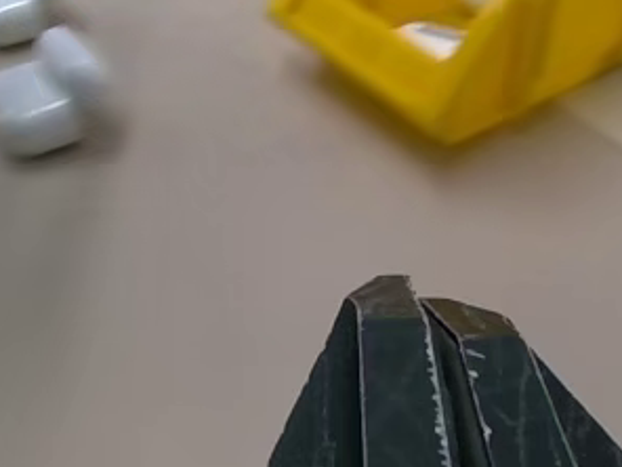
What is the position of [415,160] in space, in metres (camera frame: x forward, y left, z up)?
(0.349, -0.044, 0.030)

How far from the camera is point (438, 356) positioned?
2.90 inches

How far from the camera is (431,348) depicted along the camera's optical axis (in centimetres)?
7.3

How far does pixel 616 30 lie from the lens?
0.386 meters

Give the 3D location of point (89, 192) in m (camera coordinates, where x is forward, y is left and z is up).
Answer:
(0.336, 0.088, 0.016)

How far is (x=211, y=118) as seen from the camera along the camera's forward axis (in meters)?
0.374

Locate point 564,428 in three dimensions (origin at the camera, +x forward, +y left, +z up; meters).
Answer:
(0.066, -0.021, -0.016)

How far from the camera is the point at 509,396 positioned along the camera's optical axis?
0.068 meters

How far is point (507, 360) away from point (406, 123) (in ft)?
0.996

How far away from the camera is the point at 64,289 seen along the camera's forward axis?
0.297 metres

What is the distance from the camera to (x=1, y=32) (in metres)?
0.406

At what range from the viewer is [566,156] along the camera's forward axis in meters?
0.351

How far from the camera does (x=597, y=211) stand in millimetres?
327
